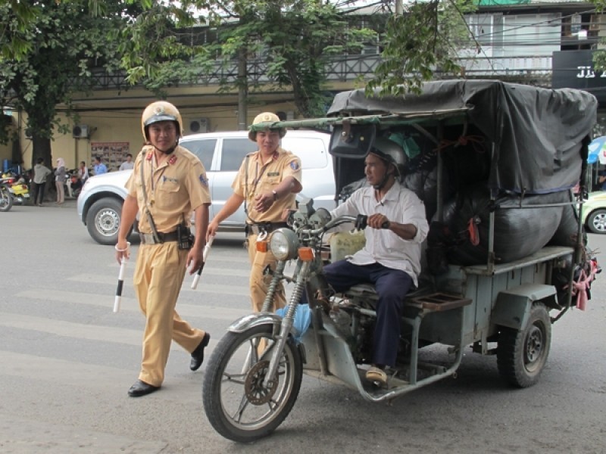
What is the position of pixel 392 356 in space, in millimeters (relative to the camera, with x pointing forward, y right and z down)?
(3967, 538, 775)

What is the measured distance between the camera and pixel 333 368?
398 centimetres

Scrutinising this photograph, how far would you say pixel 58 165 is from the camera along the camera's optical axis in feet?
72.5

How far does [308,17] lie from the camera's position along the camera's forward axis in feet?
59.2

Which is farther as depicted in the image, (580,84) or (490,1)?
(580,84)

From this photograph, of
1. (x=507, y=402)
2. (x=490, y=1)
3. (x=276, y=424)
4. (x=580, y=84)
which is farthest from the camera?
(x=580, y=84)

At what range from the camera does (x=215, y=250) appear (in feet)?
36.2

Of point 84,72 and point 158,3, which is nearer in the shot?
point 158,3

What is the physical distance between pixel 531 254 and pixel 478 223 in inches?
29.8

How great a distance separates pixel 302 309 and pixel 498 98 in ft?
6.01

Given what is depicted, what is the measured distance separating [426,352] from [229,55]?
14.8 meters

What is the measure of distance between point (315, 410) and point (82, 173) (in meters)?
22.5

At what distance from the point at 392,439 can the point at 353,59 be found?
774 inches

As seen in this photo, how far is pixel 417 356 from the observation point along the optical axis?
4156 mm

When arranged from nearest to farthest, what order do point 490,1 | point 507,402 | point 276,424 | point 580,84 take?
point 276,424, point 507,402, point 490,1, point 580,84

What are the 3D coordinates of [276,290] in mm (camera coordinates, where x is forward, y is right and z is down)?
(3896, -158, 373)

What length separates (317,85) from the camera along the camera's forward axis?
1970cm

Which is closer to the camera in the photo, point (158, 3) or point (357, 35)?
point (158, 3)

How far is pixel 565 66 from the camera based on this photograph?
22406 mm

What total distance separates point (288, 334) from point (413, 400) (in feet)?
4.20

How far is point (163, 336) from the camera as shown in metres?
4.49

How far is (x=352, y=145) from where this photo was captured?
4246 mm

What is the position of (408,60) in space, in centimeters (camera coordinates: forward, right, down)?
(466, 74, -117)
